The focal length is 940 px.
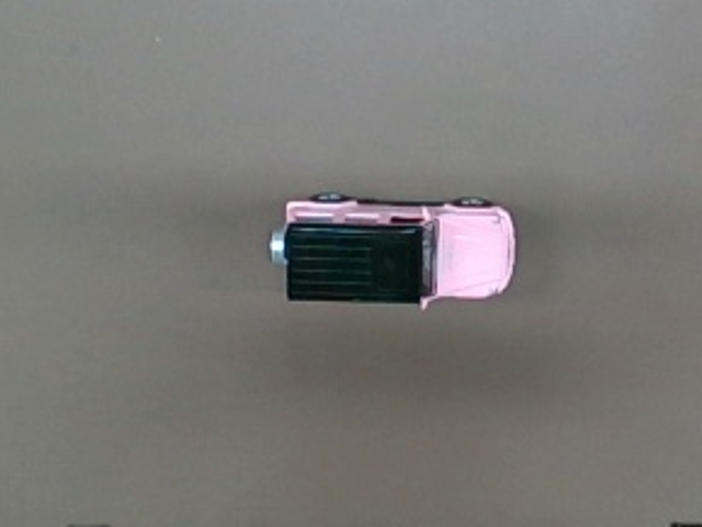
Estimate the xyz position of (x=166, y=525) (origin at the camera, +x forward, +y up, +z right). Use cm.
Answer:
(59.8, -15.7, -11.0)

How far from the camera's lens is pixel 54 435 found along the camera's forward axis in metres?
0.589

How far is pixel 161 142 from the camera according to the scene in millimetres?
539

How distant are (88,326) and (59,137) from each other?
111mm

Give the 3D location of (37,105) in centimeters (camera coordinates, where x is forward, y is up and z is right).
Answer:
(54.0, 8.9, -17.4)

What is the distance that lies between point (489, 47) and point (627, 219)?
12.6 cm

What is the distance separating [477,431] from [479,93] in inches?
7.88

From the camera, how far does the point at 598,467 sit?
56.3cm

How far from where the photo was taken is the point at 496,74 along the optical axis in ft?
1.678

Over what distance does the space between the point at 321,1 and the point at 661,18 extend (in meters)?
0.187

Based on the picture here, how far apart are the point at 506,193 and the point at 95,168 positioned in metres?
0.232

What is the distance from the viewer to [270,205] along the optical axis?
21.36 inches

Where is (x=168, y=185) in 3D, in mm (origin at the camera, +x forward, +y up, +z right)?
(545, 45, -102)

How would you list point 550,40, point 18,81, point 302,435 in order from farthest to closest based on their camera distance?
point 302,435, point 18,81, point 550,40

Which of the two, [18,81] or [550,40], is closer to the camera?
[550,40]

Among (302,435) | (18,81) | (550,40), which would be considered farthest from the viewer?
(302,435)

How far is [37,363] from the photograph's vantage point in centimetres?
57.9

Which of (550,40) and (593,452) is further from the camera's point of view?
(593,452)

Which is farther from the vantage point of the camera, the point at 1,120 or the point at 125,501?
the point at 125,501

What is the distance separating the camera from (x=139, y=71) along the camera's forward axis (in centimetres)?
53.0

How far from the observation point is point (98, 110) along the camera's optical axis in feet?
1.765

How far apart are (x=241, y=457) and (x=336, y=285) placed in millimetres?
146

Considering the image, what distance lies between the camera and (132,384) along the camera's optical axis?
0.577m
